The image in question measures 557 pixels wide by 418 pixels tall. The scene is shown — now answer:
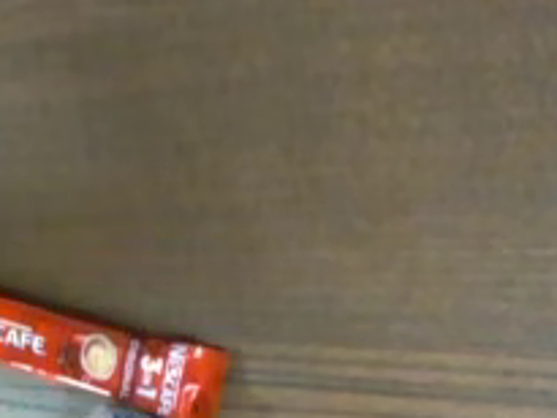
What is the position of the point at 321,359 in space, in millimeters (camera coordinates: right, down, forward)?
(16, 58, 341)

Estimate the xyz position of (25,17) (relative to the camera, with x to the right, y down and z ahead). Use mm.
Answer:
(-104, -78, 357)

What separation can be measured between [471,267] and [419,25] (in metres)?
0.086

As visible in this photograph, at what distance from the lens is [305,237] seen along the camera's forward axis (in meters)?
0.337

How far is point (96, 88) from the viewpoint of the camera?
13.89 inches

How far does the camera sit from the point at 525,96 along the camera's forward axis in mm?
313

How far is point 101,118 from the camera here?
1.159 ft

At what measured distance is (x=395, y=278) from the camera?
0.331 metres

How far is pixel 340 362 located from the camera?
1.113ft

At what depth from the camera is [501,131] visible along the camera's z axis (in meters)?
0.316

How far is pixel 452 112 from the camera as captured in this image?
320 mm

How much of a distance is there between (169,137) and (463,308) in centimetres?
12.7

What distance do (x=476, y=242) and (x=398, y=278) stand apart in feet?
0.098

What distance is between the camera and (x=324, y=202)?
1.096ft

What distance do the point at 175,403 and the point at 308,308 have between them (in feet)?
0.217

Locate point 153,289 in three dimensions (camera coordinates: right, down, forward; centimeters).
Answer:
(-5.1, 3.3, 35.6)

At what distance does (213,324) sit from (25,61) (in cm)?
13.3

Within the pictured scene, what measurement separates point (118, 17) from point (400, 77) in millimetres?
111
